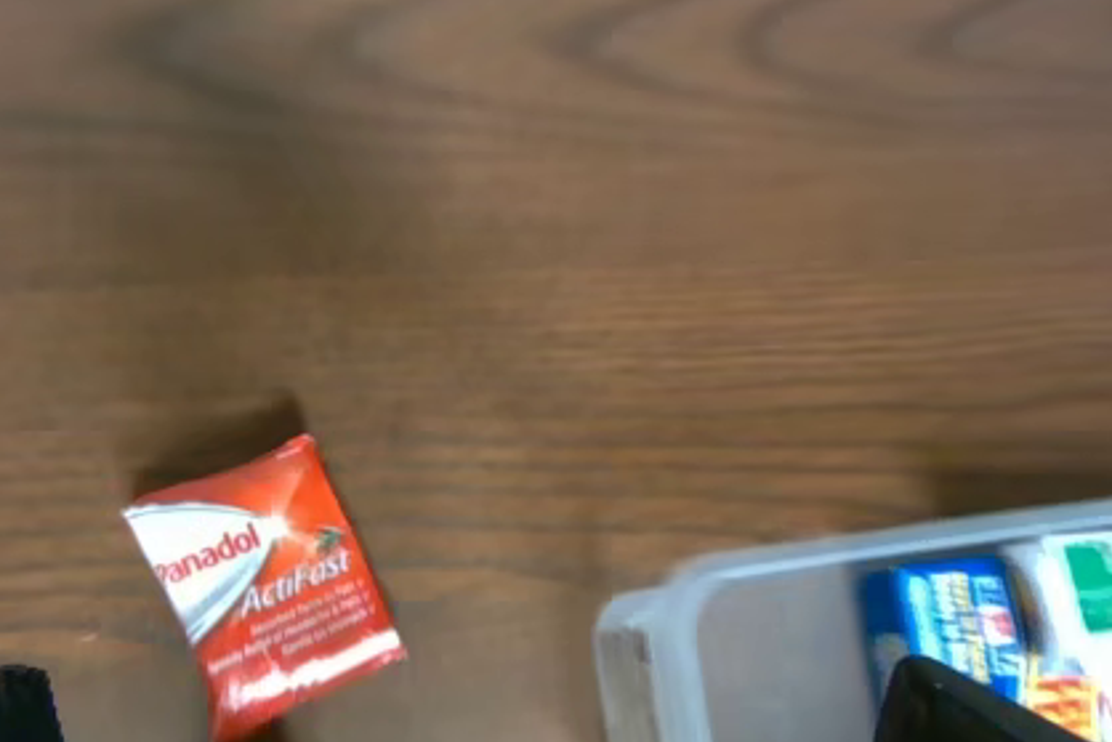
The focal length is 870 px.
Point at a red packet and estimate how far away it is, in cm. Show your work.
Pixel: (248, 543)
Edges: (223, 474), (309, 697)
Apparent span = √((309 - 223)² + (697 - 474)²) = 239 px
Physical span ≈ 8.0 cm
Depth = focal length · physical span / apparent span = 870 · 8.0 / 239 = 29.1 cm
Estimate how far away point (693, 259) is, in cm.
38.9
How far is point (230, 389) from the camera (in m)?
0.34
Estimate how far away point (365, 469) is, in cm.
33.9
